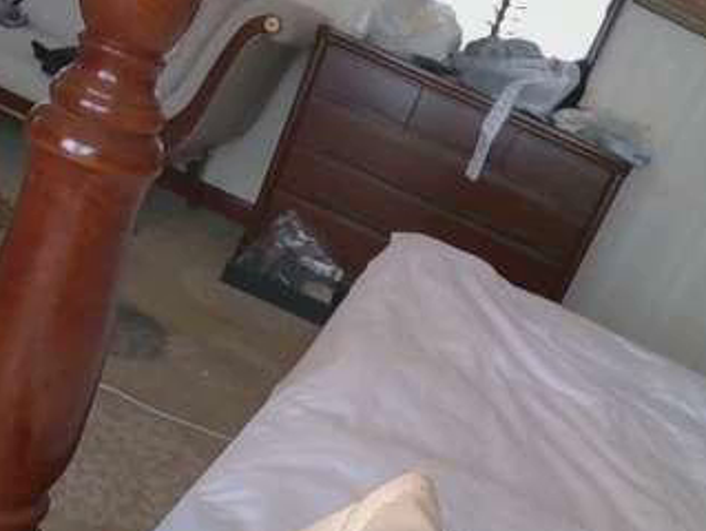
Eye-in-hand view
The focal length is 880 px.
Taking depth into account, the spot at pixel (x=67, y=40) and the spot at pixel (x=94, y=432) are 2.12 meters apart.
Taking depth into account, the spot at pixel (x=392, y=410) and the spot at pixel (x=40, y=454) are 0.36 meters apart.
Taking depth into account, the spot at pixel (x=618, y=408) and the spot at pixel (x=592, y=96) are 2.45 meters apart.
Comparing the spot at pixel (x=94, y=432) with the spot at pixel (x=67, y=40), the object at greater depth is the spot at pixel (x=67, y=40).
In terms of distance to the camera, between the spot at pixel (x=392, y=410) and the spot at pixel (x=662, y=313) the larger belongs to the spot at pixel (x=662, y=313).
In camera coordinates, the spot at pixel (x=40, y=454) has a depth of 0.64 meters.
